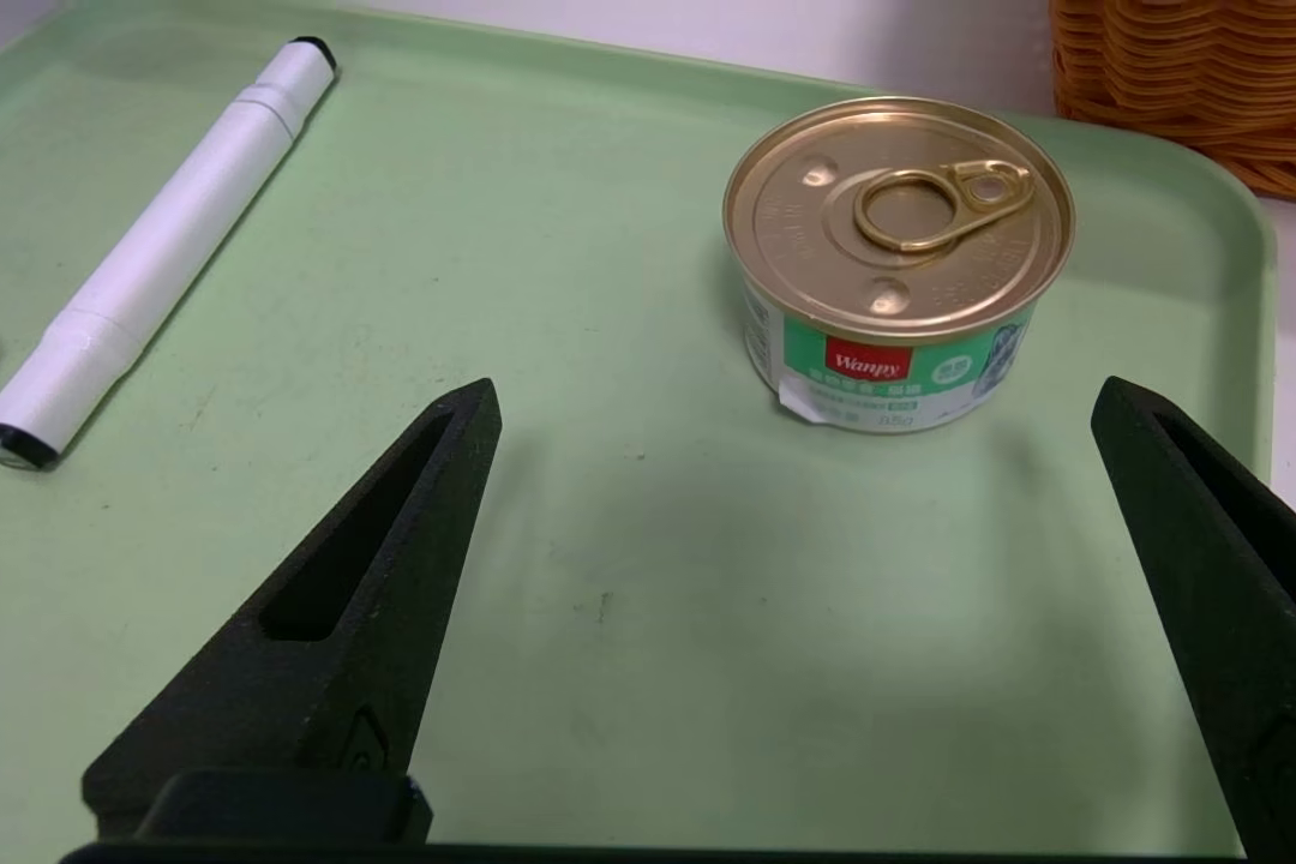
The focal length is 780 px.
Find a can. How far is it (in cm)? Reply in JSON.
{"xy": [898, 202], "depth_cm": 16.1}
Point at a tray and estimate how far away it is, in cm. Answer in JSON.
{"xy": [808, 643], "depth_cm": 14.5}
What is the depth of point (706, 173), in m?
0.221
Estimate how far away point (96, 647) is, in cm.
15.4
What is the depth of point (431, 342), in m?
0.192
